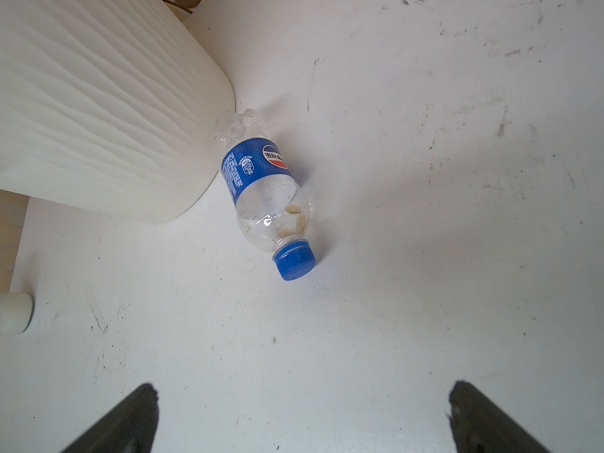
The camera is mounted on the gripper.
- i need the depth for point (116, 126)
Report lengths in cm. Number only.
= 25
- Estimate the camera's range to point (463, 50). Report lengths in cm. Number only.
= 24
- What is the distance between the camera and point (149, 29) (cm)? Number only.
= 26
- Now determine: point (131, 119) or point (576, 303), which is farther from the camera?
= point (131, 119)
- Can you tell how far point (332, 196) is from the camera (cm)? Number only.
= 26
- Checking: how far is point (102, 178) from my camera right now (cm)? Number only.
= 27
